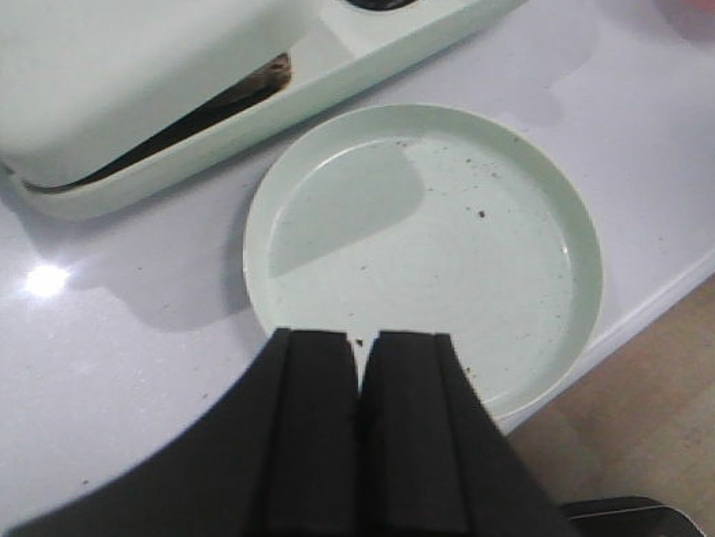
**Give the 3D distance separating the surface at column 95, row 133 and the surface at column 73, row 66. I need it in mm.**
I'd say 29 mm.

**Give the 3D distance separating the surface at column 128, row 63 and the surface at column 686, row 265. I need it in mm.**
I'd say 304 mm.

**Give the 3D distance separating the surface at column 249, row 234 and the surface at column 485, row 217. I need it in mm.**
I'd say 130 mm.

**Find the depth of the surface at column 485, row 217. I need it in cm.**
It's roughly 37.3 cm from the lens.

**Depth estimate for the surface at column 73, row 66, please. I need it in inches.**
The depth is 10.9 in.

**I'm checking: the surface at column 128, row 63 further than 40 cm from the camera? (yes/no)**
no

